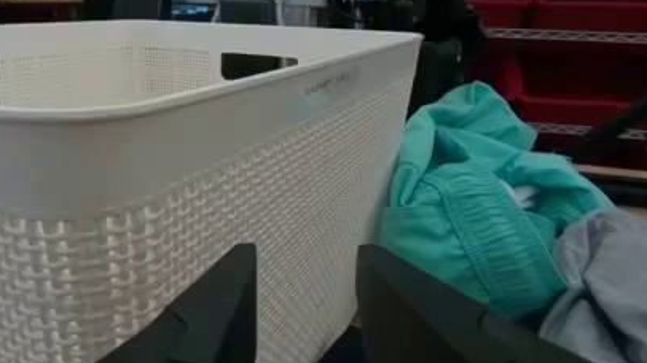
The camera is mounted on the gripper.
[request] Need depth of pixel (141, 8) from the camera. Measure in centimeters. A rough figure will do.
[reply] 398 centimeters
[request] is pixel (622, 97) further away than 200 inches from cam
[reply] No
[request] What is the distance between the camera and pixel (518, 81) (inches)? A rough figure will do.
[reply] 88 inches
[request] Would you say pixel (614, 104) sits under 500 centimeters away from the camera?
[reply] Yes
